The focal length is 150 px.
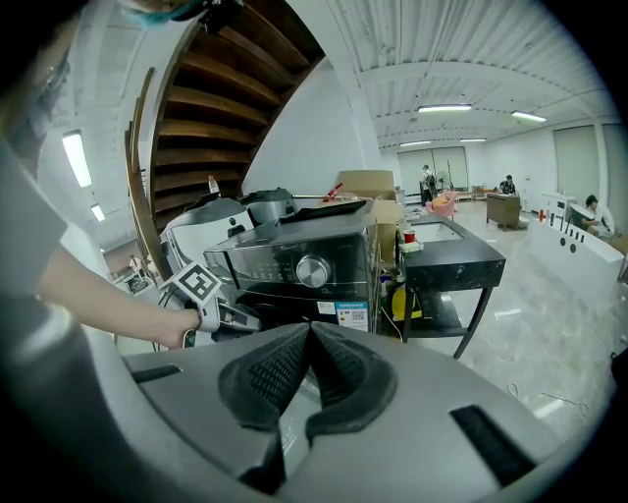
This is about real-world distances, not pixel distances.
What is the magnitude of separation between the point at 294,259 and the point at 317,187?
1554mm

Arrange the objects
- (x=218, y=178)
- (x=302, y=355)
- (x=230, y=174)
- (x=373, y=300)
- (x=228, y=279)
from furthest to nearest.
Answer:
(x=230, y=174)
(x=218, y=178)
(x=228, y=279)
(x=373, y=300)
(x=302, y=355)

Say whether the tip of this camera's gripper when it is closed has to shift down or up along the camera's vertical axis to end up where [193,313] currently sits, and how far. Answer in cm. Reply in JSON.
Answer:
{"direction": "down", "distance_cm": 5.2}

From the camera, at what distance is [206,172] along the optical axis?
1.413 metres

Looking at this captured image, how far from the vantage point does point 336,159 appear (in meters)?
1.486

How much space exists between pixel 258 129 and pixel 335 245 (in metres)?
2.010

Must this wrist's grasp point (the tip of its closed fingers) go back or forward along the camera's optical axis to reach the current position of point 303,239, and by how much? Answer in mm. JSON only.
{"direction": "forward", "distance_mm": 188}

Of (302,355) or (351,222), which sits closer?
(302,355)

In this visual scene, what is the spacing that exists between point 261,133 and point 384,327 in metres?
2.382

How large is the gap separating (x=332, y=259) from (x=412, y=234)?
2.363ft

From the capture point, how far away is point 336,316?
1.061 feet

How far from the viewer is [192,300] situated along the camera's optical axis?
0.613 feet

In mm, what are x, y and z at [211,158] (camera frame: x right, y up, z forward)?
(-1078, 961, 1262)

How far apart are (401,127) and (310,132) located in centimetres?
403.4

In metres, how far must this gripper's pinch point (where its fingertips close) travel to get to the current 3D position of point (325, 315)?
0.253

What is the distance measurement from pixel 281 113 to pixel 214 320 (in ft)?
6.870

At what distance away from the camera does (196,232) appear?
715 millimetres

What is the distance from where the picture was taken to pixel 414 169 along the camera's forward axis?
5033mm

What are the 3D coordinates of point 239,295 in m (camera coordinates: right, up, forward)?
(-0.253, -0.162, 0.476)

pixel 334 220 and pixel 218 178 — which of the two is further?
pixel 218 178

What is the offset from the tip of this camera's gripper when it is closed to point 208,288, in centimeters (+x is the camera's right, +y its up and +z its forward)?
(-17.0, -1.4, 11.1)

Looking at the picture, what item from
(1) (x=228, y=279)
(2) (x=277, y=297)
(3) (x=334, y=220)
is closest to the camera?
(2) (x=277, y=297)

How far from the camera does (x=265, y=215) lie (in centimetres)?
138.1

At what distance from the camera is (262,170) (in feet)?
5.788

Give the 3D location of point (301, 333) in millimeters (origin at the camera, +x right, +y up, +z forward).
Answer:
(-8, -60, 96)

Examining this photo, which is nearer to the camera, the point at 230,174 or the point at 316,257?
the point at 316,257

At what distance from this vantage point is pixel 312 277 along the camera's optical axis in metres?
0.291
